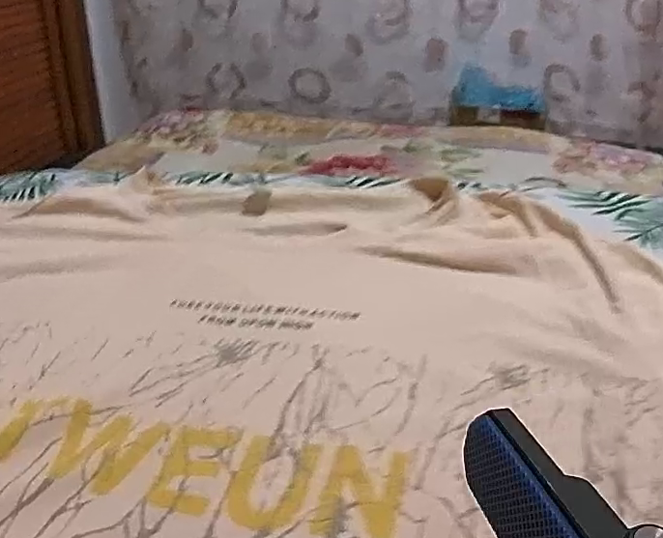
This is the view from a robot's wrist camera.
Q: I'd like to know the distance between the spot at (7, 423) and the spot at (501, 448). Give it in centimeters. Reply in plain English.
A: 24.3 cm
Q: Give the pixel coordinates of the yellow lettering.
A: (209, 479)
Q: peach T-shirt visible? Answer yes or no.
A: Yes.
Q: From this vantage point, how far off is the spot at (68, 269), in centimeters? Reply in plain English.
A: Estimated at 38.2 cm.
